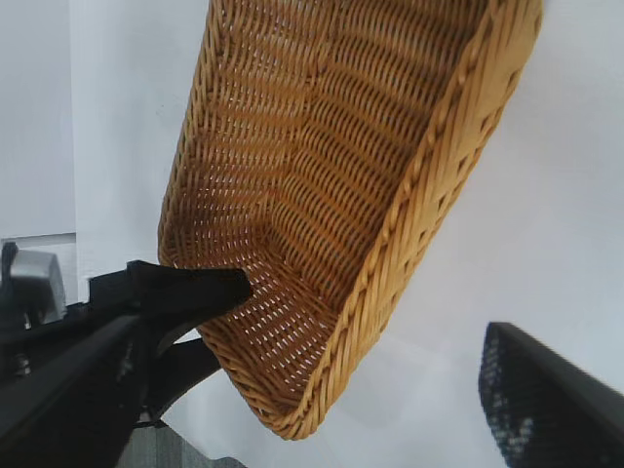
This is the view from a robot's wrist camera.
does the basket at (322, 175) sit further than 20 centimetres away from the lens yes
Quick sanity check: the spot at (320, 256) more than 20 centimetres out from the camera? yes
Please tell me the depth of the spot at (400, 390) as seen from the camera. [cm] 31.2 centimetres
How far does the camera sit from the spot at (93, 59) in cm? 61.2 centimetres
